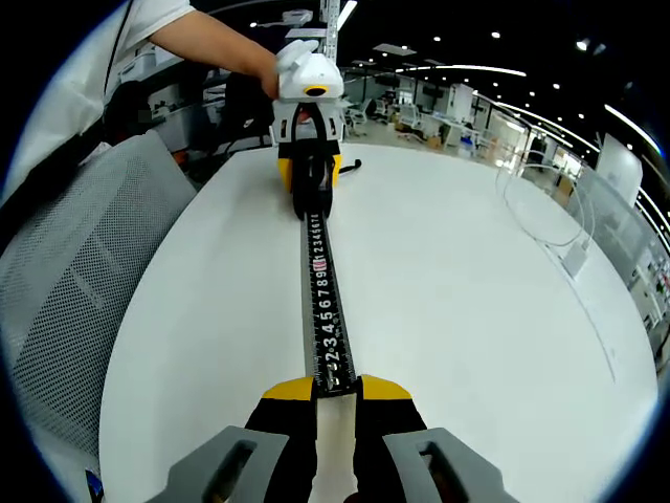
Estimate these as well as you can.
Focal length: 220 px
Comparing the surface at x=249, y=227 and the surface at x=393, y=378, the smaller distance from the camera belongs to the surface at x=393, y=378.
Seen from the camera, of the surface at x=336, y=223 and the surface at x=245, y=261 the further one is the surface at x=336, y=223.
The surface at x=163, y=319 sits 0.144 metres from the camera.
